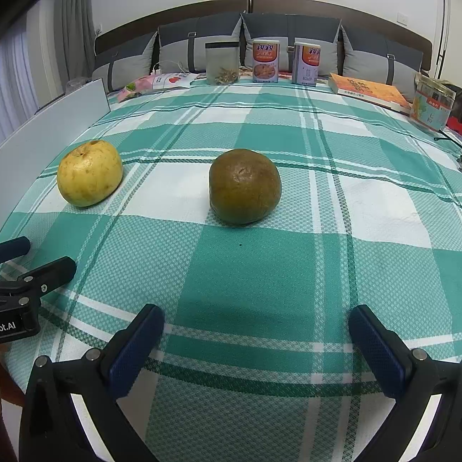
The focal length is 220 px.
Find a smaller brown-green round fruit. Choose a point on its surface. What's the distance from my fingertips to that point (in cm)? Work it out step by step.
Where the fingertips would meet: pixel (257, 304), depth: about 12.9 cm
Smaller brown-green round fruit: pixel (245, 183), depth: about 11.7 cm
Forward = object depth - fingertip depth = 11.7 - 12.9 = -1.2 cm
Right of the fingertips: about -0.7 cm
Down from the fingertips: about -7.0 cm
Distance = sqrt(forward^2 + right^2 + down^2) = sqrt((-1.2)^2 + (-0.7)^2 + (-7.0)^2) = 7.1 cm
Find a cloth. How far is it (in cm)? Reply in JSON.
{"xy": [254, 371], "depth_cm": 9.0}
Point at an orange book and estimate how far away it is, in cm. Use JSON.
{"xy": [385, 95], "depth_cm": 37.8}
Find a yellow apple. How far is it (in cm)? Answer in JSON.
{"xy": [89, 173], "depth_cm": 13.5}
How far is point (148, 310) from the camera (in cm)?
9.3
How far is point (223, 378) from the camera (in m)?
0.087
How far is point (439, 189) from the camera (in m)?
0.182
